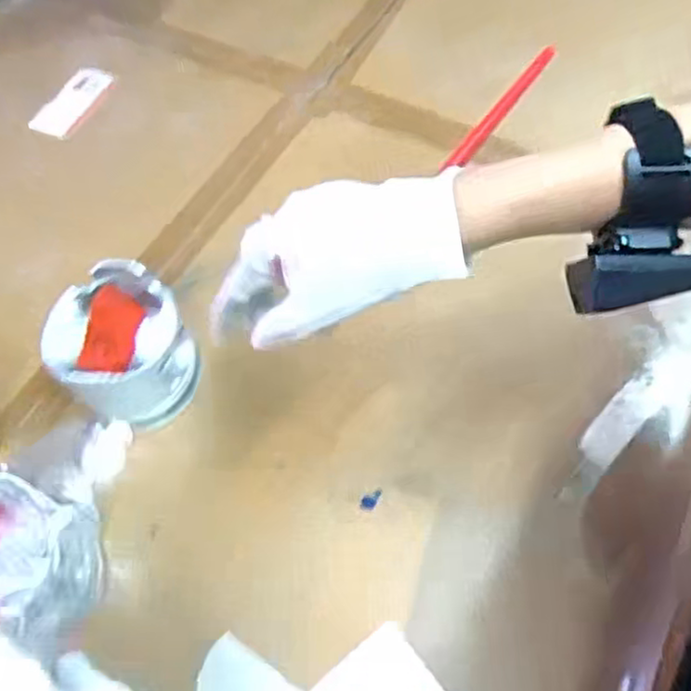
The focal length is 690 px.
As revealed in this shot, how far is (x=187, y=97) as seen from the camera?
69.6cm

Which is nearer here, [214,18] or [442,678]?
[442,678]

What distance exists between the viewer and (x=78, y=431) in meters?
0.482

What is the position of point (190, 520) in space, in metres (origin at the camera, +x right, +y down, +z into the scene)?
(-0.107, 0.121, 0.475)

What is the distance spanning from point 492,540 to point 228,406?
21.0 cm

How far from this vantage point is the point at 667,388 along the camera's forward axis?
493mm

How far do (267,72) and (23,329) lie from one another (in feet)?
1.133

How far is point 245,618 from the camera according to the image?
446 mm

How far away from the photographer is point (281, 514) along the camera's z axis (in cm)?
47.9

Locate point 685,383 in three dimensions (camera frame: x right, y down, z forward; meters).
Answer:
(0.241, 0.026, 0.489)

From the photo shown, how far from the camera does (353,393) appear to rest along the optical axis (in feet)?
1.701

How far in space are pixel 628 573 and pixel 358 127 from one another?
0.435 meters

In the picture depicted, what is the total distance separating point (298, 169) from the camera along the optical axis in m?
0.636

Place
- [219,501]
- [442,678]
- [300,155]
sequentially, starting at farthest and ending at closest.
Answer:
1. [300,155]
2. [219,501]
3. [442,678]

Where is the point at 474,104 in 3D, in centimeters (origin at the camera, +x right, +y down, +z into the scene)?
(14.4, -27.0, 76.5)

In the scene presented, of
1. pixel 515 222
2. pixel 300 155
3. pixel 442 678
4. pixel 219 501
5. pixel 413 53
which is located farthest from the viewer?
pixel 413 53

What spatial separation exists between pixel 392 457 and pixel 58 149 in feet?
1.513

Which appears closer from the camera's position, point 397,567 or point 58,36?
point 397,567

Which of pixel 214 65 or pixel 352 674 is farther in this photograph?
pixel 214 65

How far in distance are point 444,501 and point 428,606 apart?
72 millimetres

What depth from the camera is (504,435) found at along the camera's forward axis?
0.503 m

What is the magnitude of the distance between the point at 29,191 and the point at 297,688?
0.511 metres

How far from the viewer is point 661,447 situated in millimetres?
478
